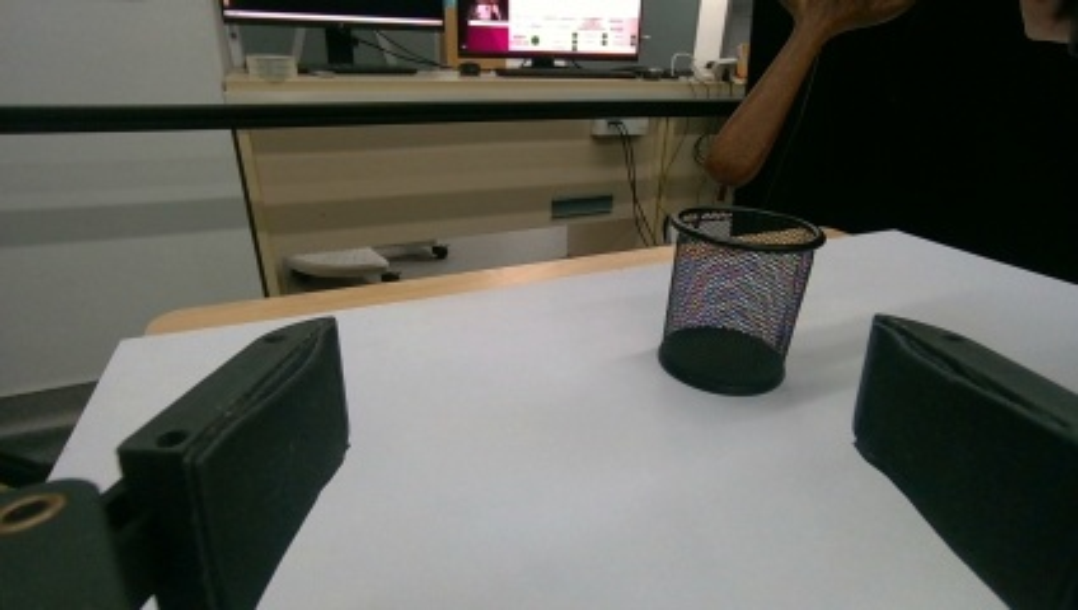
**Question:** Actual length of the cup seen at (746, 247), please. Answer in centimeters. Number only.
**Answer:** 12

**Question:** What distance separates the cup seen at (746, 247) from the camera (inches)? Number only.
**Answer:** 12

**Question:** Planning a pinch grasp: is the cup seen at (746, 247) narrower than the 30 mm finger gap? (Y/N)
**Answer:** N

